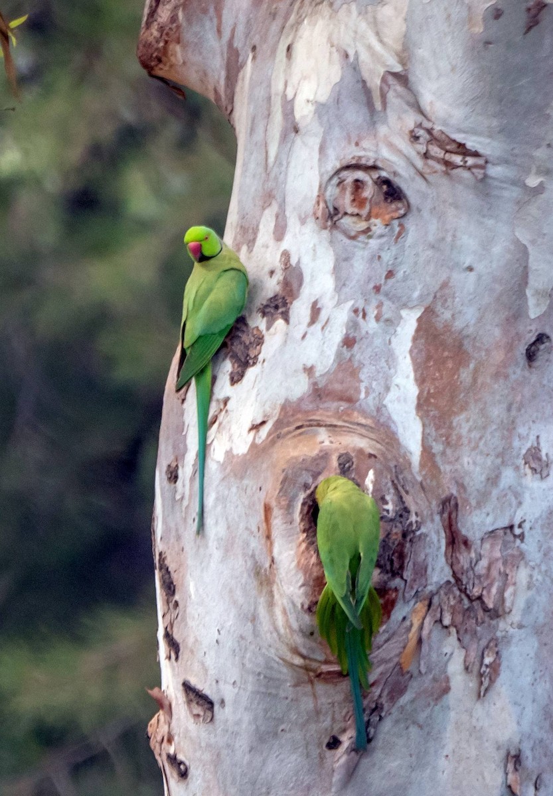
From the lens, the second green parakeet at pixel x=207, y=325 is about 1.53 metres away.
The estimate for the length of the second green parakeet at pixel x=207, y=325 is 0.38 metres.
